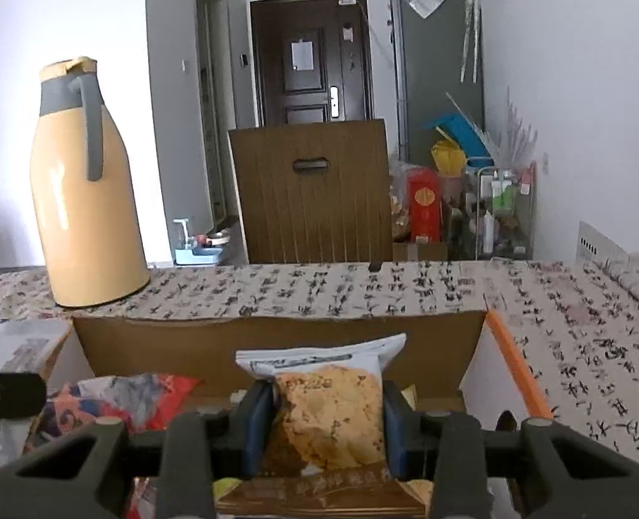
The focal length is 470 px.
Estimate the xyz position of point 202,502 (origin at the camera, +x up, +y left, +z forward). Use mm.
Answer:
(-35, 17, 60)

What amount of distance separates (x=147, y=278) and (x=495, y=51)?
95.60 inches

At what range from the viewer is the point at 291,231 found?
3.811 feet

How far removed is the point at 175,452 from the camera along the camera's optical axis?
7.4 cm

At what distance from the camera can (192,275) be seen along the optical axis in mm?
627

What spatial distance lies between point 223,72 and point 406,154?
1.888 meters

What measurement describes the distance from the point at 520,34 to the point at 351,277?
1843 millimetres

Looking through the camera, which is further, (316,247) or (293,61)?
(293,61)

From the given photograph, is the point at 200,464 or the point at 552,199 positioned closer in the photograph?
the point at 200,464

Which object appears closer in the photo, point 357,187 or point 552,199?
point 357,187

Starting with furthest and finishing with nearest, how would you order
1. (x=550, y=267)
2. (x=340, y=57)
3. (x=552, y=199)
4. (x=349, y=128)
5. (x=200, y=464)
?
(x=340, y=57)
(x=552, y=199)
(x=349, y=128)
(x=550, y=267)
(x=200, y=464)

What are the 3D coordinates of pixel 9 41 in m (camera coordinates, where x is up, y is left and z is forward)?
(1.549, 2.148, 2.457)

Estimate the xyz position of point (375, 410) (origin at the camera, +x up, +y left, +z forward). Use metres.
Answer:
(-0.041, -0.015, 0.121)

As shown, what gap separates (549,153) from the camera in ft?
5.396

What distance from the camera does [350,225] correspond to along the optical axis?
3.868 feet

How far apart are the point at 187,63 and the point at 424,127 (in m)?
1.728

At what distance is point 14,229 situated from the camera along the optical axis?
9.685 ft

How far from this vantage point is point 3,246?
301.7 centimetres

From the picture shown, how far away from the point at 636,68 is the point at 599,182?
400 millimetres

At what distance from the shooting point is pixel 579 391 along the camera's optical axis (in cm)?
31.2

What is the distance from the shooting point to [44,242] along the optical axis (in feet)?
1.733

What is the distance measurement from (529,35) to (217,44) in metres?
2.890

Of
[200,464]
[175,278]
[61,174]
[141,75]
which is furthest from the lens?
[141,75]
